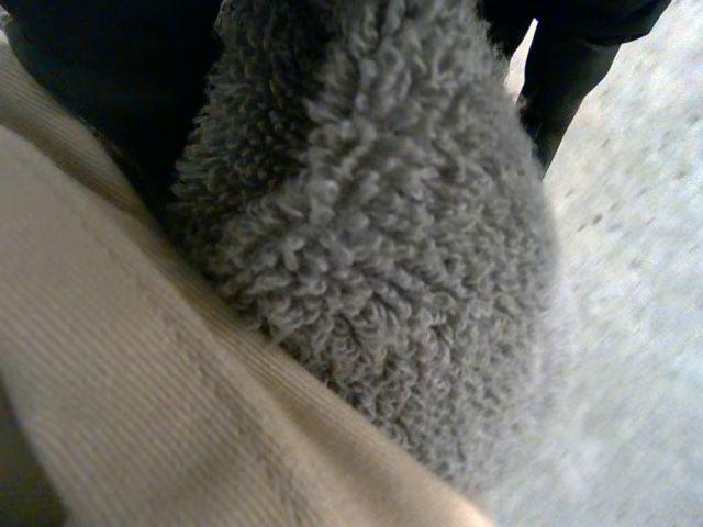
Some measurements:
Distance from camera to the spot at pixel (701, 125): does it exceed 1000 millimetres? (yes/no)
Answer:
no
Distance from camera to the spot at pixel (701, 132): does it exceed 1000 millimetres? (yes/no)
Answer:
no
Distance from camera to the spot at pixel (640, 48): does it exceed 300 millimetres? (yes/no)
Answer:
yes
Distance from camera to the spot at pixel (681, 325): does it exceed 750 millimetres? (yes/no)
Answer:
no
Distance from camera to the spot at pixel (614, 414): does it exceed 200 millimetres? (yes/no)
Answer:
yes
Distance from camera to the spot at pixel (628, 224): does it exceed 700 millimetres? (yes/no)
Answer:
no
